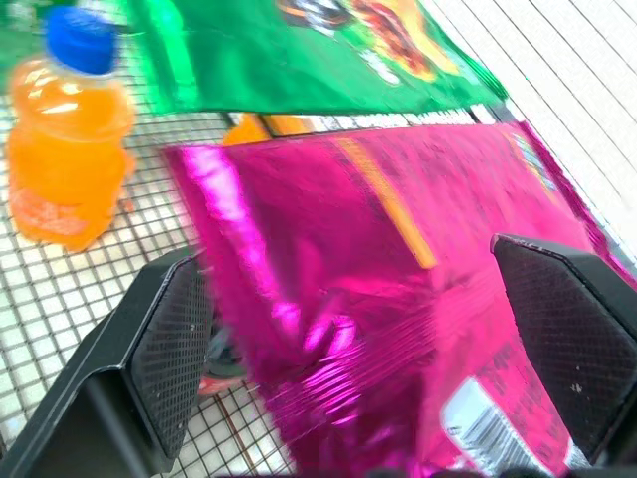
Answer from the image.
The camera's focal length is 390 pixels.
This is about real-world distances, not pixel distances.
distance from pixel x=454, y=81 to pixel x=292, y=203: 14.8 centimetres
distance from pixel x=357, y=357 to pixel x=28, y=292: 23.6 centimetres
pixel x=483, y=183 observed depth: 16.0 centimetres
range pixel x=335, y=19 to pixel x=483, y=183: 9.5 centimetres
